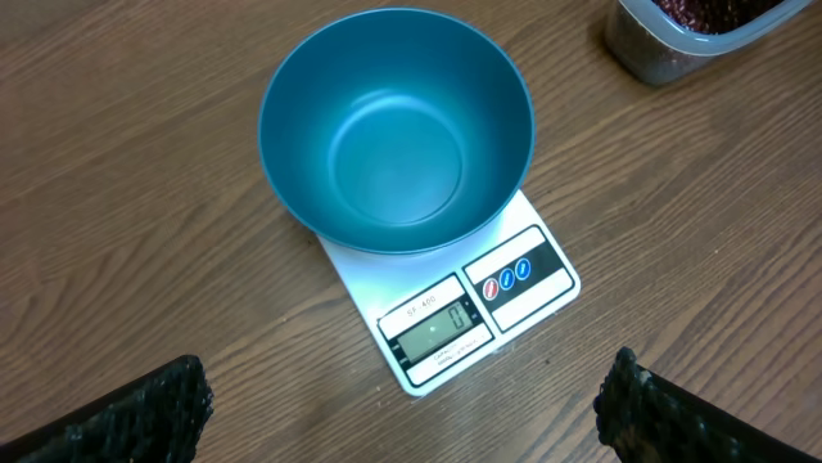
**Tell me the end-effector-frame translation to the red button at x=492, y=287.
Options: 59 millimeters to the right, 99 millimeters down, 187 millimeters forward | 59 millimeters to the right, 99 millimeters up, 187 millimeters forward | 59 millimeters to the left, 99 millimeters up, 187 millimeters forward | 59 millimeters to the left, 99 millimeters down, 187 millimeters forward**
59 millimeters to the right, 99 millimeters down, 187 millimeters forward

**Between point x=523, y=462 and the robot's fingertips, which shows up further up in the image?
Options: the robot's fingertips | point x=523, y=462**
the robot's fingertips

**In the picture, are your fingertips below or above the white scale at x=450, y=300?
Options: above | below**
below

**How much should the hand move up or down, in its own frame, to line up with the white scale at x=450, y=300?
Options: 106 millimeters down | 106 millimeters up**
106 millimeters down

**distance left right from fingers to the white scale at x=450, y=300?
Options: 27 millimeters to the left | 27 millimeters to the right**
27 millimeters to the right

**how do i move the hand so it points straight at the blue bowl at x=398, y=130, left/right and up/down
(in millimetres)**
11 millimeters to the left, then 1 millimeter up

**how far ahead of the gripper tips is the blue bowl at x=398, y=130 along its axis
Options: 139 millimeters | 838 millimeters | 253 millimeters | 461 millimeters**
253 millimeters

